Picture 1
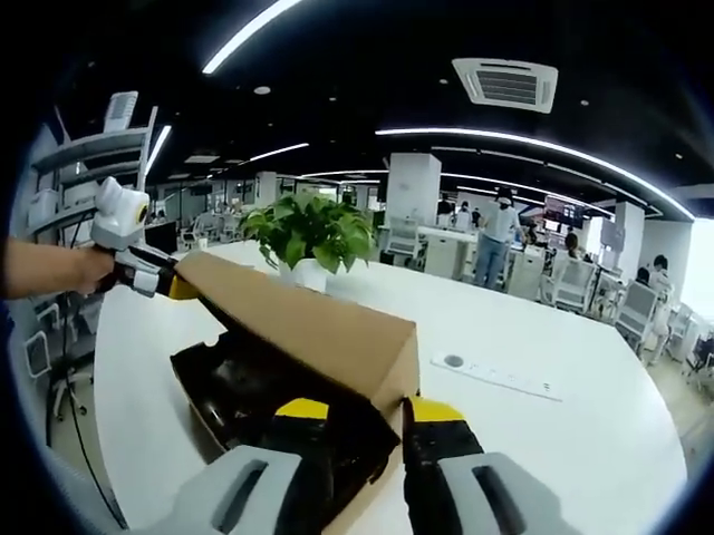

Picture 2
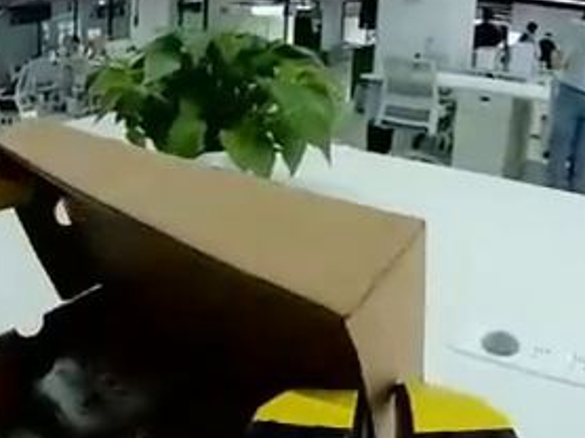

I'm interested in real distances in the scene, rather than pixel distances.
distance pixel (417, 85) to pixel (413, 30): 199.4 centimetres
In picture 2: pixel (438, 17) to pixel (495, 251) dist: 476.2 centimetres
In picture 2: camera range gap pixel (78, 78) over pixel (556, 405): 470.2 centimetres
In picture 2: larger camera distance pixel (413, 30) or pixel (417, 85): pixel (413, 30)
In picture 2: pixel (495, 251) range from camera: 59.7 centimetres
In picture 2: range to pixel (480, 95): 280.3 centimetres
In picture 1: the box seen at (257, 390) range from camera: 24.3 centimetres
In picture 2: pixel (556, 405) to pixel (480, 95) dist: 289.3 centimetres
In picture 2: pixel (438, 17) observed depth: 451.6 centimetres
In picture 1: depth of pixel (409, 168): 481.7 centimetres
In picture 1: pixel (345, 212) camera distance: 62.6 centimetres
